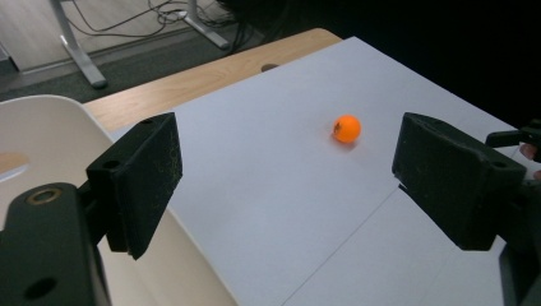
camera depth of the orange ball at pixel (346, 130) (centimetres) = 39
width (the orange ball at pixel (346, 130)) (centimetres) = 4
